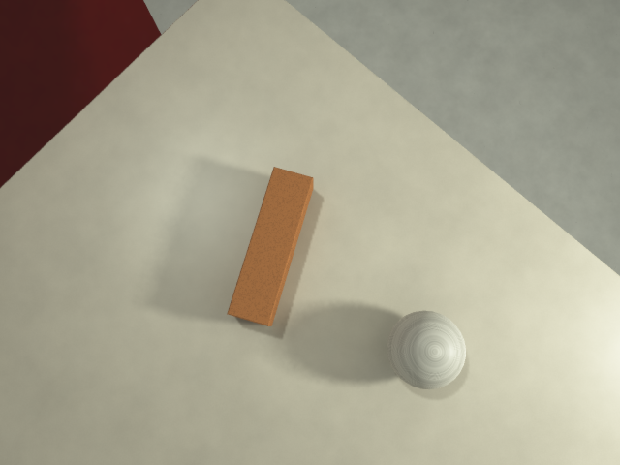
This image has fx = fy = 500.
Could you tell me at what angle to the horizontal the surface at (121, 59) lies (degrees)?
About 90°.
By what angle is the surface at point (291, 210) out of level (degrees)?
About 0°.
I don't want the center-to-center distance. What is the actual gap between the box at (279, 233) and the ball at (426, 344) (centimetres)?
About 9 centimetres.
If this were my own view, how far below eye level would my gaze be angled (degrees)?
About 80°.
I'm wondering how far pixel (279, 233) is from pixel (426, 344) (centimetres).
About 13 centimetres.
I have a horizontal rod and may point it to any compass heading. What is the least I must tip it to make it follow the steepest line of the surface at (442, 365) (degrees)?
About 23°.
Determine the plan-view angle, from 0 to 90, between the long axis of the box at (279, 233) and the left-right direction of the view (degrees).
About 74°.
